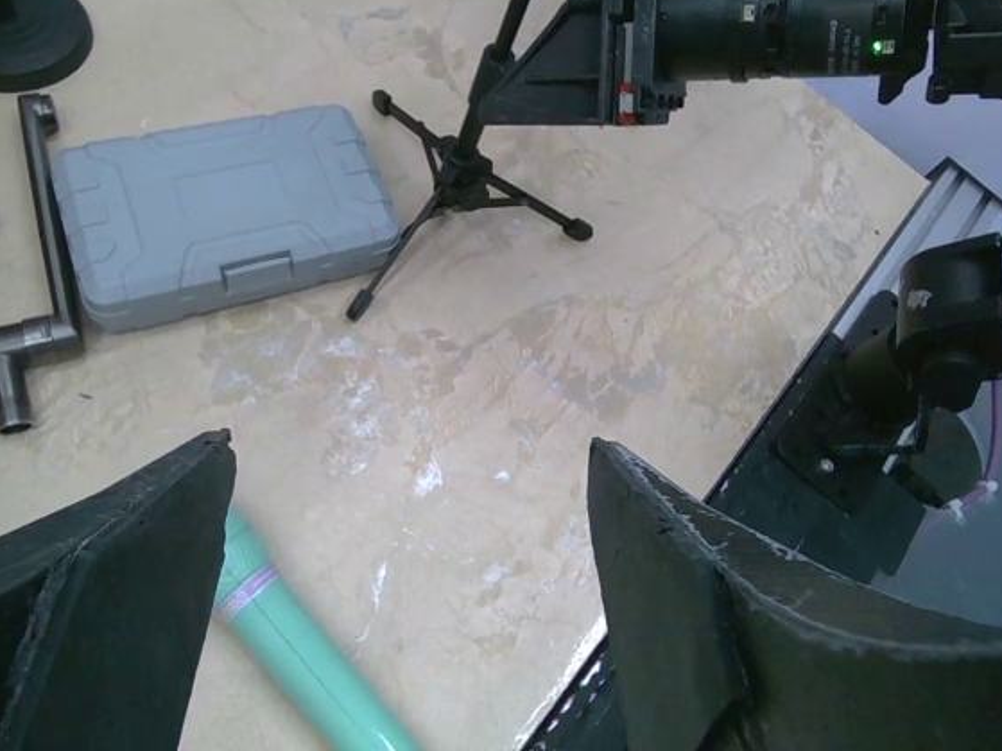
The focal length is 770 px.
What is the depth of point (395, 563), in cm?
44.9
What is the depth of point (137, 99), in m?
0.555
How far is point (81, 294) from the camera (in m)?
0.469
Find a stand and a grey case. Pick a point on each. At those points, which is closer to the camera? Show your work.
Stand: at (6, 25), depth ~ 53.7 cm
Grey case: at (221, 214), depth ~ 47.2 cm
Compare the depths: 47.2 < 53.7
Answer: grey case
